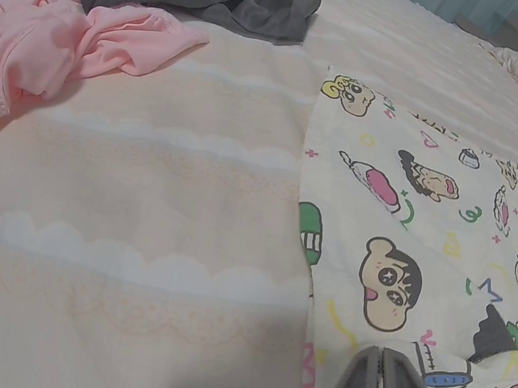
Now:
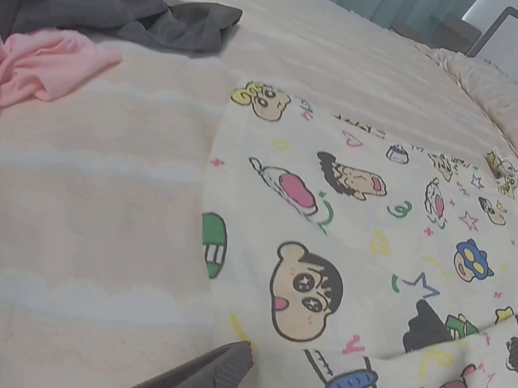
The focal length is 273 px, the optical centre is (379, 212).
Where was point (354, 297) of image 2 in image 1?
[430, 294]
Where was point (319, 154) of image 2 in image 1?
[400, 153]
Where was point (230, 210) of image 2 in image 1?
[324, 201]
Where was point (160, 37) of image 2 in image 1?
[244, 22]
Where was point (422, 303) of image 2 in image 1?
[491, 307]
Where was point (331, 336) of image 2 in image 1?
[409, 329]
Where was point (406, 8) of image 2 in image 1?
[470, 3]
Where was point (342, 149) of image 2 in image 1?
[420, 148]
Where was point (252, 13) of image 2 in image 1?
[327, 3]
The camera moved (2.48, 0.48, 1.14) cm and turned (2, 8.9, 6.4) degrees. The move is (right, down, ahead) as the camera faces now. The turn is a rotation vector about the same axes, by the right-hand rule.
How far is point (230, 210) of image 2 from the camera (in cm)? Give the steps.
Match in image 1: (324, 201)
Lens distortion: too large to triangulate
Estimated depth ≈ 13.2 cm
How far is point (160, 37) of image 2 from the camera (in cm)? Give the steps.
Match in image 1: (244, 22)
Lens distortion: too large to triangulate
Estimated depth ≈ 18.9 cm
